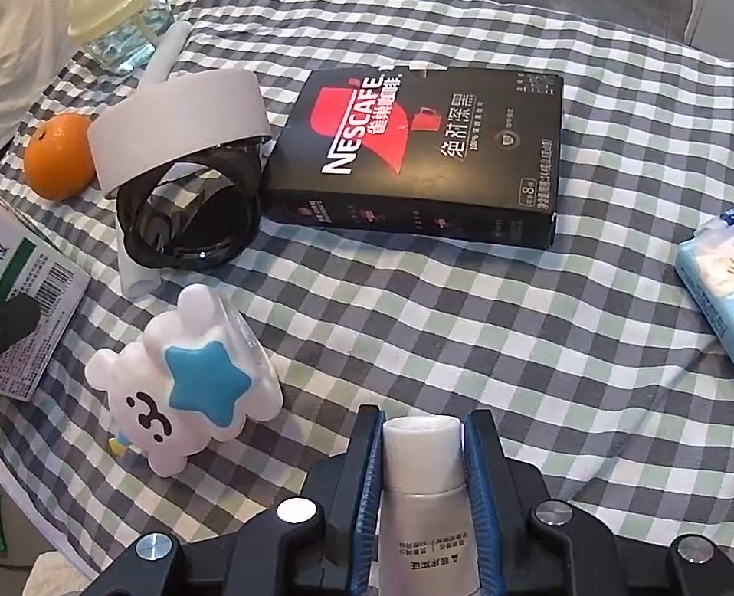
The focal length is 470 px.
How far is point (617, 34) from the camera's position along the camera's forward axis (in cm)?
20.8

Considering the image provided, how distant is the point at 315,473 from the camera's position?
92 mm

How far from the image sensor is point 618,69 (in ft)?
0.655

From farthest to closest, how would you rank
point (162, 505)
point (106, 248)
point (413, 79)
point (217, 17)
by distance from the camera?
point (217, 17), point (106, 248), point (413, 79), point (162, 505)

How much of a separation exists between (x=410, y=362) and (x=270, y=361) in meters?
0.055

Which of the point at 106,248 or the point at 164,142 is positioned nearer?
the point at 164,142

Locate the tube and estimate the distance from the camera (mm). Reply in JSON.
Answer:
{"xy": [425, 522], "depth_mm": 100}

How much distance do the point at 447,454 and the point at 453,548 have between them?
23mm

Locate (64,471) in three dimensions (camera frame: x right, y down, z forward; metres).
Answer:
(-0.145, 0.080, 0.179)

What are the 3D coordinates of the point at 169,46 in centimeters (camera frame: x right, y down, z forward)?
(-15.0, -18.2, 28.9)

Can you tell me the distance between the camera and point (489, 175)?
0.167m

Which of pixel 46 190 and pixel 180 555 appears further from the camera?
pixel 46 190

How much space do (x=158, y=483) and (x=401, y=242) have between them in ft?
0.461

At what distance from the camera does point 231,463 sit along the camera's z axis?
6.63 inches

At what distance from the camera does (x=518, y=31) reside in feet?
0.746

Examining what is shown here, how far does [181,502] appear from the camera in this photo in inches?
6.45

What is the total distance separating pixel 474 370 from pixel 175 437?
0.107 m

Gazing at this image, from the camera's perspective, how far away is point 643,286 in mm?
159
